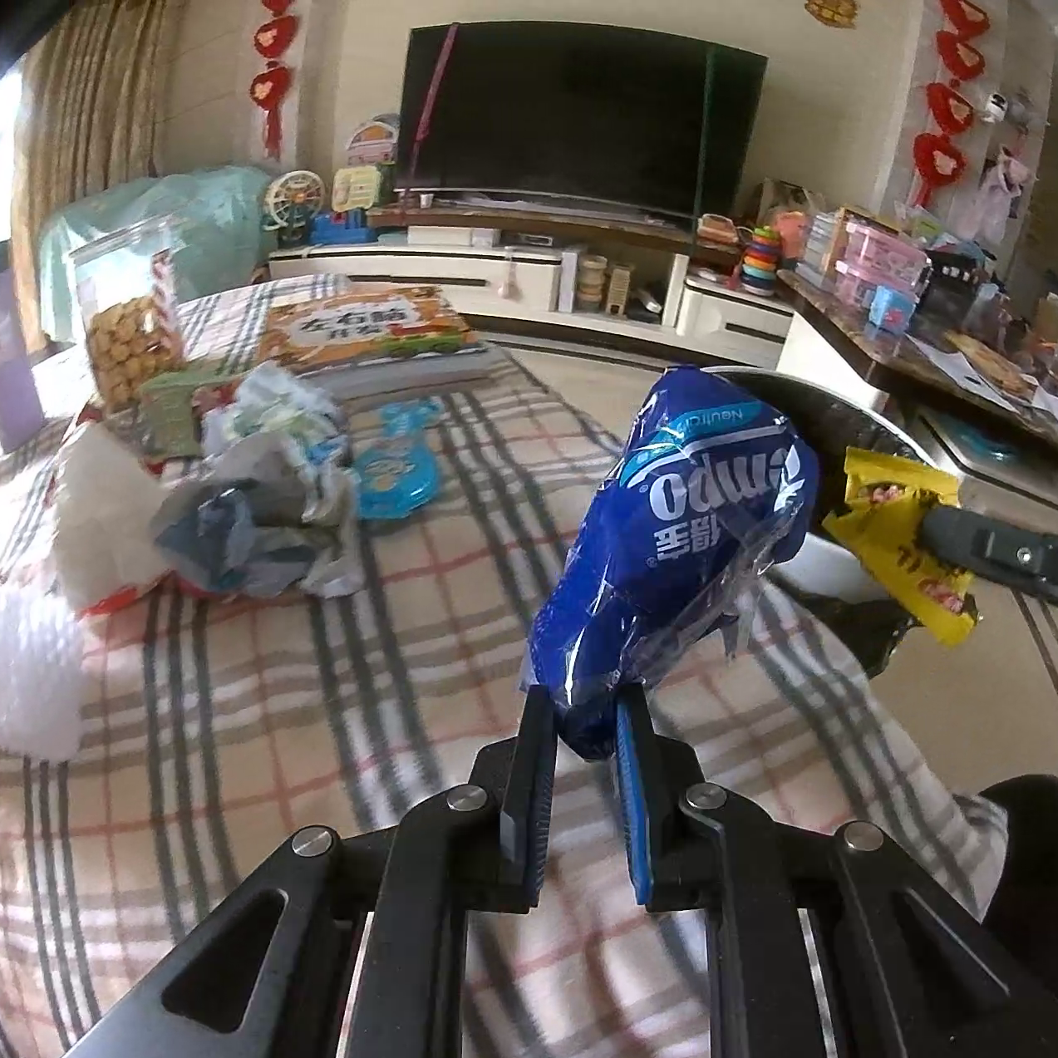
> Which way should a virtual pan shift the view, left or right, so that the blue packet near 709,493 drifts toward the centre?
Right.
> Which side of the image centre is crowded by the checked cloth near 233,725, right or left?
Left.
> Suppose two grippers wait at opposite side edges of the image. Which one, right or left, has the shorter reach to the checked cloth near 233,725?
Left.
